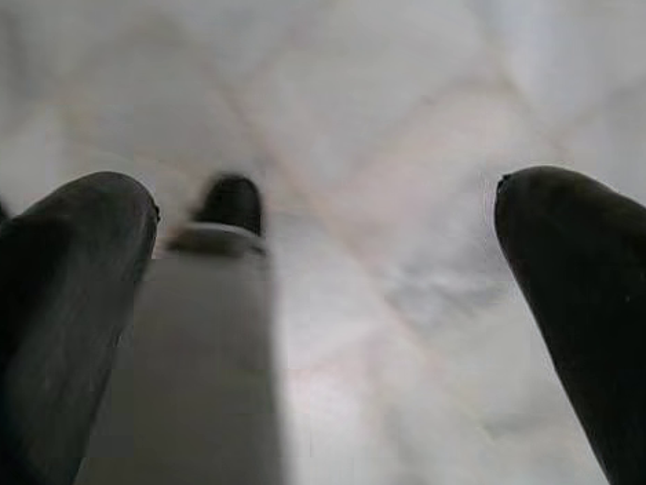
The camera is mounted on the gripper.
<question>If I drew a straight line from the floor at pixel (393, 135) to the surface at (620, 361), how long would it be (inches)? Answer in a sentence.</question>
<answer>It's about 21 inches.</answer>
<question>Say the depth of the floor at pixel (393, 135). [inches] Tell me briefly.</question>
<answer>Approximately 23 inches.</answer>
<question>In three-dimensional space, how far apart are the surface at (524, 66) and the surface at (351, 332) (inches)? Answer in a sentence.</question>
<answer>The distance is about 13 inches.</answer>
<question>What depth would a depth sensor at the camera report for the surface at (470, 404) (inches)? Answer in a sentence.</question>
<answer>It's roughly 25 inches from the lens.</answer>
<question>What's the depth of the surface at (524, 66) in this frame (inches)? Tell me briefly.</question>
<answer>23 inches from the camera.</answer>
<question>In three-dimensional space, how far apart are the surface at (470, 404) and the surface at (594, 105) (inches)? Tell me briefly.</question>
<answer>About 14 inches, straight-line.</answer>
